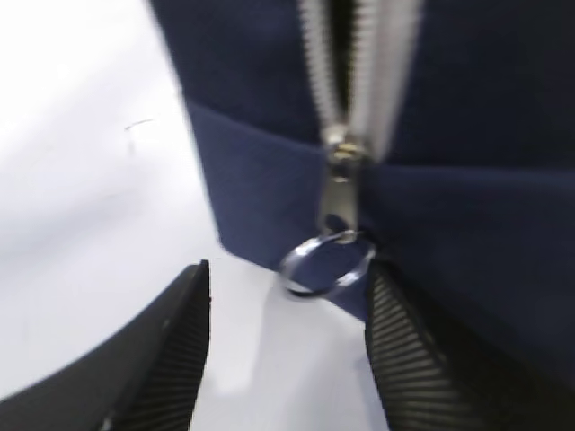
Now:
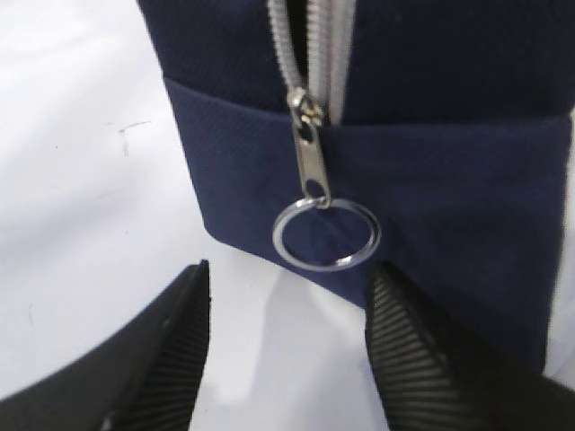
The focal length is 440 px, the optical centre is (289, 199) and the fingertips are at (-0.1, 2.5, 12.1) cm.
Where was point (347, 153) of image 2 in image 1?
[385, 192]
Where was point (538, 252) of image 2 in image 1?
out of view
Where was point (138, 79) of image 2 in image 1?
[145, 76]
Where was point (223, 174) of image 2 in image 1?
[244, 199]
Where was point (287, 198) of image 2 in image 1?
[309, 227]
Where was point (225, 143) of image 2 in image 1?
[249, 169]
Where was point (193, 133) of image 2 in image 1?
[214, 155]
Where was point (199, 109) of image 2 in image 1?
[222, 133]
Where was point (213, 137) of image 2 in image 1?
[236, 162]
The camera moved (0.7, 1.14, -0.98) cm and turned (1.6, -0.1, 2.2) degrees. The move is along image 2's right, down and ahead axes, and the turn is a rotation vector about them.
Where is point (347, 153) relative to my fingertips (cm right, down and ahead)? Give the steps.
Match in image 1: (385, 192)
Lens distortion: small
Without the rotation = (385, 192) rotated by (-1.6, 0.1, -2.2) degrees = (386, 201)
Shift in y = 201 - 153 = 48 px
Pixels from centre = 201 - 199 = 2 px
Depth = (focal length * move down - pixels from centre * move ahead) / shift = (440 * 1.14 - 2 * (-0.98)) / 48 = (501.6 - (-1.96)) / 48 = 503.56 / 48 = 10.5 cm
Right of the camera = (x - centre x) * depth / focal length = (347 - 289) * 10.5 / 440 = 1.4 cm
Down from the camera = (y - centre y) * depth / focal length = (153 - 199) * 10.5 / 440 = -1.1 cm
Offset = (right, down, depth) - fingertips = (1.4, -1.1, 10.5) - (-0.1, 2.5, 12.1) = (1.5, -3.6, -1.6) cm
Between the fingers? no
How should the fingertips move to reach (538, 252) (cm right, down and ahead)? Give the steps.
Match in image 1: out of view, so can't triangulate
Depth by eye: about 11.1 cm
Right of the camera = (x - centre x) * depth / focal length = (538 - 289) * 11.1 / 440 = 6.3 cm
Down from the camera = (y - centre y) * depth / focal length = (252 - 199) * 11.1 / 440 = 1.3 cm
Offset = (right, down, depth) - fingertips = (6.3, 1.3, 11.1) - (-0.1, 2.5, 12.1) = (6.4, -1.2, -1.0) cm
Between the fingers? no
